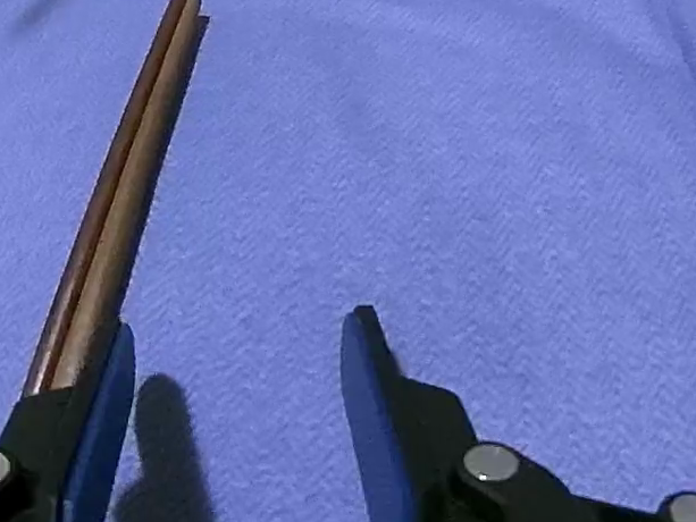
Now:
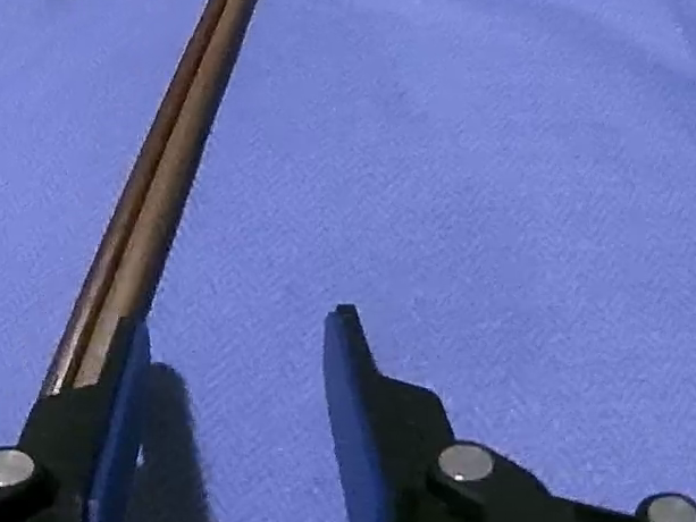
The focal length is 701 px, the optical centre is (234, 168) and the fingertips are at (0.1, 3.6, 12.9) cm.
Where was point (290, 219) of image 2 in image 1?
[250, 243]
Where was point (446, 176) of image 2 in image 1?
[408, 189]
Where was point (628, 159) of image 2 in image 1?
[597, 157]
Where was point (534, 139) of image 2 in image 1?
[498, 144]
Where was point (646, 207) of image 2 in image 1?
[618, 207]
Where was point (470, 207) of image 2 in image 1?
[433, 219]
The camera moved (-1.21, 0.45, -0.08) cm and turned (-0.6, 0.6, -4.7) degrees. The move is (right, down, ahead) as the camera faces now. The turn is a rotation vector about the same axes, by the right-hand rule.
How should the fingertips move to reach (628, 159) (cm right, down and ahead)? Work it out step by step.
Match in image 1: (597, 157)
Lens distortion: too large to triangulate
Estimated depth ~ 14.4 cm
Right of the camera ~ 9.1 cm
Down from the camera ~ -0.2 cm
From the fingertips = (right, down, depth) - fingertips = (9.1, -0.2, 14.4) - (0.1, 3.6, 12.9) = (9.0, -3.8, 1.5) cm
Between the fingers? no
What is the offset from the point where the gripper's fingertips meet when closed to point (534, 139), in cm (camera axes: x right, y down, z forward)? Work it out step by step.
Match in image 1: (498, 144)
Lens distortion: too large to triangulate
Estimated depth ~ 15.3 cm
Right of the camera ~ 7.0 cm
Down from the camera ~ -0.7 cm
From the fingertips = (right, down, depth) - fingertips = (7.0, -0.7, 15.3) - (0.1, 3.6, 12.9) = (6.9, -4.3, 2.4) cm
Between the fingers? no
